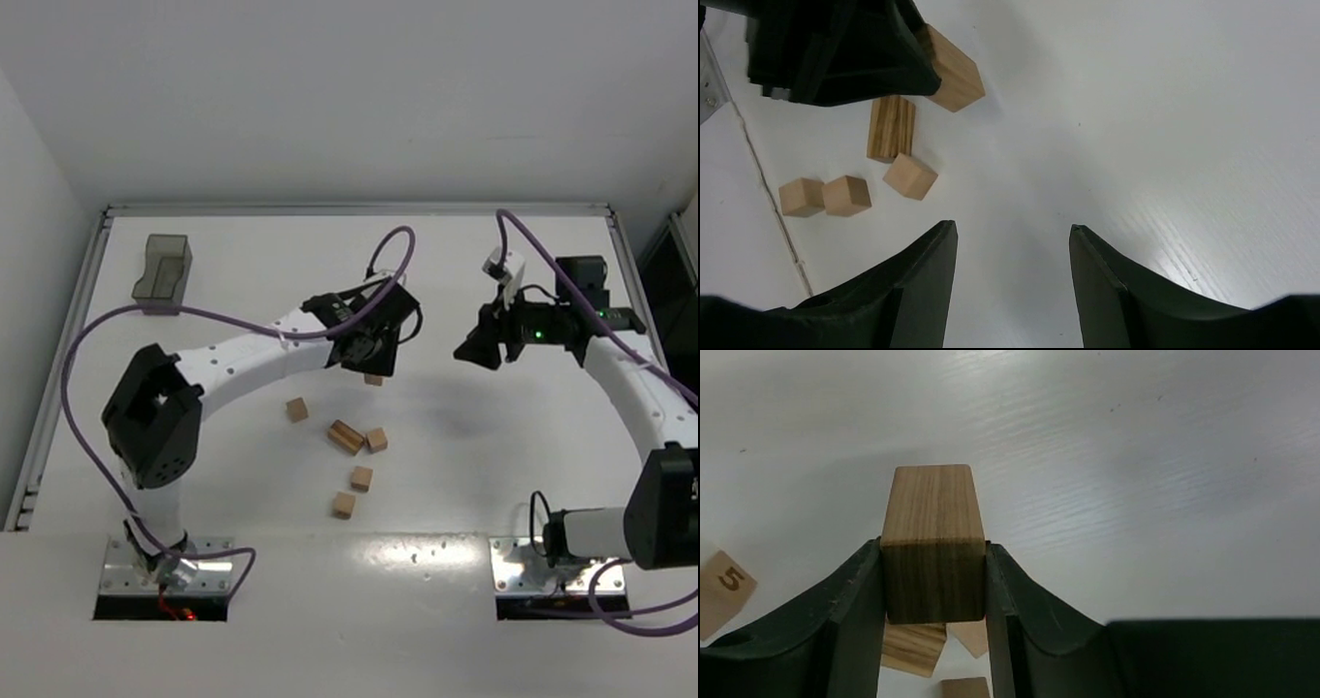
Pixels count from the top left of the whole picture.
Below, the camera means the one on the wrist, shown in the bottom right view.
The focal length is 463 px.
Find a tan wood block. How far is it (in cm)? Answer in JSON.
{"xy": [933, 528], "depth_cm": 13.7}
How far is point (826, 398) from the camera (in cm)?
24.2
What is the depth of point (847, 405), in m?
0.24
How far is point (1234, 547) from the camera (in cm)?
28.9
